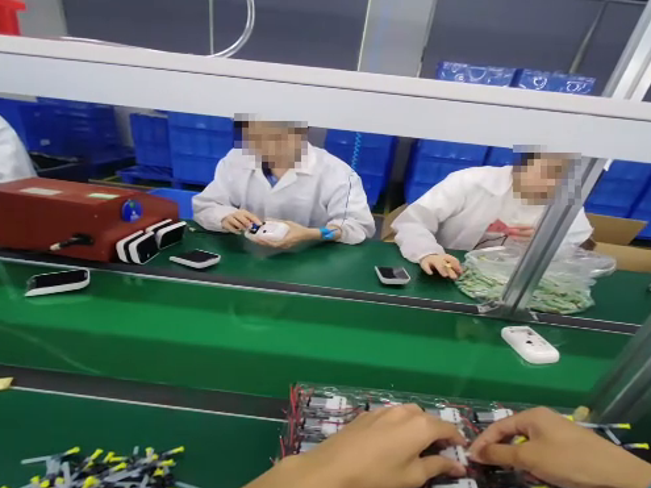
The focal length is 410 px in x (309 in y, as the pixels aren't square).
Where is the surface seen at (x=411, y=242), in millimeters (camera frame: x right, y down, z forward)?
(223, -4, 1039)

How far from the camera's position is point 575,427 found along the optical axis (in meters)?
0.296

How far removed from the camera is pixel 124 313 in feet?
2.913

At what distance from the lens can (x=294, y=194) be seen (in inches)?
44.45

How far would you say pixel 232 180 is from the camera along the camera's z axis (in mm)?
1155

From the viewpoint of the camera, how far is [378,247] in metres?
1.097

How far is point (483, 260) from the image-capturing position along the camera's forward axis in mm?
937

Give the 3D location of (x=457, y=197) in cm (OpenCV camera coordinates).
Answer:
(34.4, -15.8, 105.3)

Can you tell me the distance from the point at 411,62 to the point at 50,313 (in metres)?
4.133

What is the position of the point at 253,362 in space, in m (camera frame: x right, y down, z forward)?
(-0.155, 0.347, 0.913)

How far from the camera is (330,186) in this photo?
111.7 centimetres

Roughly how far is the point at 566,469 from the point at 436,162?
10.631ft

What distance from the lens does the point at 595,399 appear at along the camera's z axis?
443 mm

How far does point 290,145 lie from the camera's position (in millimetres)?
1120
